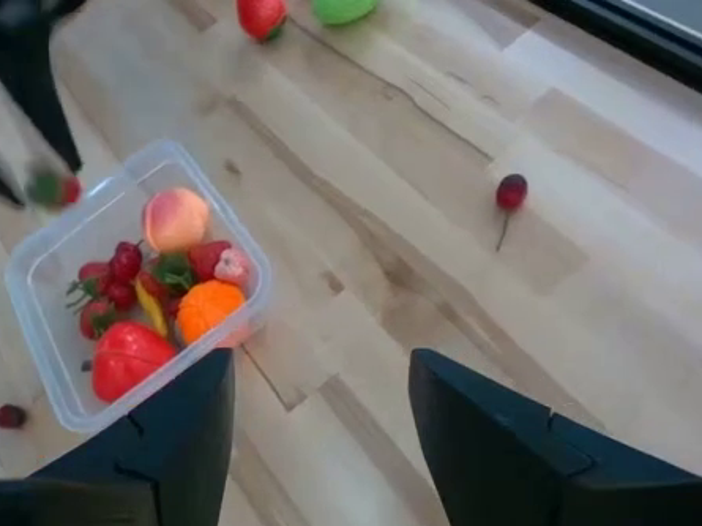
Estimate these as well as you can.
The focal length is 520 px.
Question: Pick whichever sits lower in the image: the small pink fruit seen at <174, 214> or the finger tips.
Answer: the finger tips

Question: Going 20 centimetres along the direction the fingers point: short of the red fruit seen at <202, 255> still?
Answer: yes

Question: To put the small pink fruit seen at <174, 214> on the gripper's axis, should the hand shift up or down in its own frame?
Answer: down

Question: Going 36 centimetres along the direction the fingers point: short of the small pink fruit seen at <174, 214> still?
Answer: no

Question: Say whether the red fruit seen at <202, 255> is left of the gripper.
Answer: yes

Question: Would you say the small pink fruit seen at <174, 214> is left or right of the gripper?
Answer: left

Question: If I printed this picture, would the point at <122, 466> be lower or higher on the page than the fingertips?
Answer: lower

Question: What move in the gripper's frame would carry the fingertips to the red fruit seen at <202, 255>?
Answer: 7.4 centimetres left, 6.0 centimetres down, 27.0 centimetres forward

